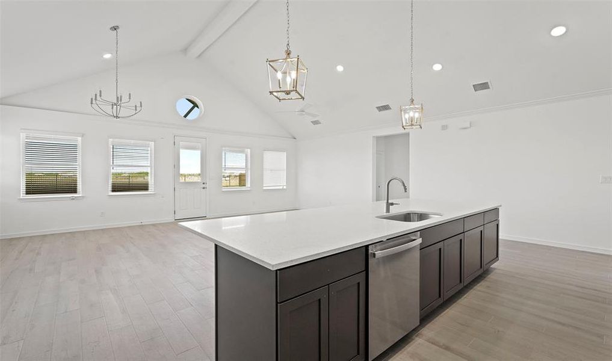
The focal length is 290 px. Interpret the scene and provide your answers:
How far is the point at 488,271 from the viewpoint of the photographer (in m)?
3.56

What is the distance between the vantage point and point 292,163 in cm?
1004

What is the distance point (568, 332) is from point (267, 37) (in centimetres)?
618

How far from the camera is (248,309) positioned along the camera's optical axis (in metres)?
1.44

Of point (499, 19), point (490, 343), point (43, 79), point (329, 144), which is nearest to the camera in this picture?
point (490, 343)

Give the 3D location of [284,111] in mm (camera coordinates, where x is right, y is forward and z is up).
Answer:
(-583, 7887, 1907)

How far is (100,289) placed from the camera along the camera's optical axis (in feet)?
9.92

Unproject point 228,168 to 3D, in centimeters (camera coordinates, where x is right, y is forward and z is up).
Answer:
(-228, 843, 36)

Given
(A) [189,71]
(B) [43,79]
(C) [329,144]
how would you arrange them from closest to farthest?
(B) [43,79], (A) [189,71], (C) [329,144]

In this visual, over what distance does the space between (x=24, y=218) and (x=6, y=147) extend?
4.55 feet

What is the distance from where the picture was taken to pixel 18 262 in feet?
12.8

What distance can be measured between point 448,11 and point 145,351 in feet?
17.0

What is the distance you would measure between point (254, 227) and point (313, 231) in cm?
45

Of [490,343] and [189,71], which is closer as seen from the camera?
[490,343]

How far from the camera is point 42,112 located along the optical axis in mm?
5680

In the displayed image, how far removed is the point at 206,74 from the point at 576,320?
27.0ft

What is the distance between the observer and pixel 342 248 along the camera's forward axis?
4.93ft

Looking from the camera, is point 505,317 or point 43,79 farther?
point 43,79

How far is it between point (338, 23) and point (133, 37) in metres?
3.41

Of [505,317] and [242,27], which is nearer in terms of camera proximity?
[505,317]

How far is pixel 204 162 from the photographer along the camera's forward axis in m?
7.92

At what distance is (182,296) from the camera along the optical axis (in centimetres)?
288

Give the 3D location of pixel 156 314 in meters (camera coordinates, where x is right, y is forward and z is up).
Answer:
(-1.31, 2.48, -1.17)
